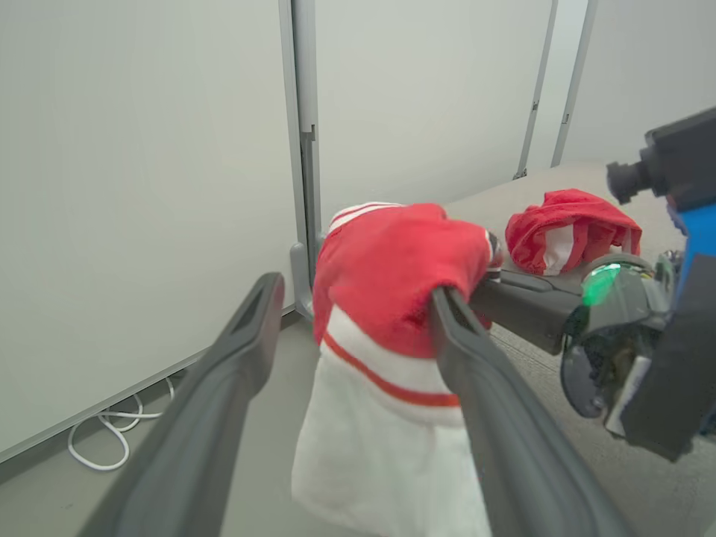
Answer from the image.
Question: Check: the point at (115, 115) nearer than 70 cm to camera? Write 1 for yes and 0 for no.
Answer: 1

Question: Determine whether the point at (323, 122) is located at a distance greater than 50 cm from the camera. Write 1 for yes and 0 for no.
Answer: 1

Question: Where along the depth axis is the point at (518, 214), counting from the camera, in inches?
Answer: 18.5 in

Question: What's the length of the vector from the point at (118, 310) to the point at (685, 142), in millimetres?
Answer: 745 mm

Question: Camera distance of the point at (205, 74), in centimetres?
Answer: 58.8 cm

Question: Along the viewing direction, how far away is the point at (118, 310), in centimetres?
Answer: 63.2 cm

